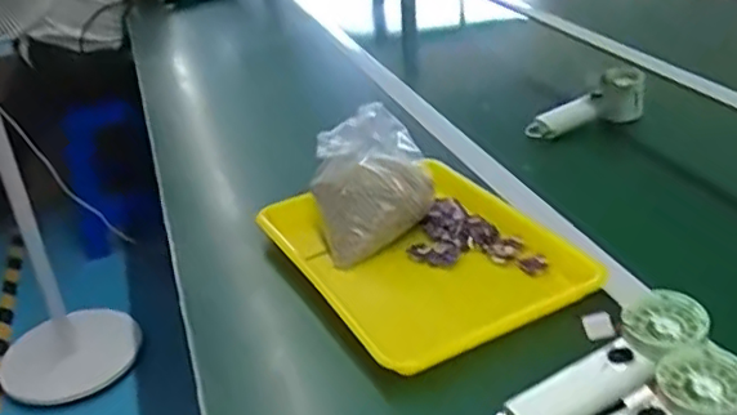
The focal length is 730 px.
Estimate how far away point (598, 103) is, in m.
1.025
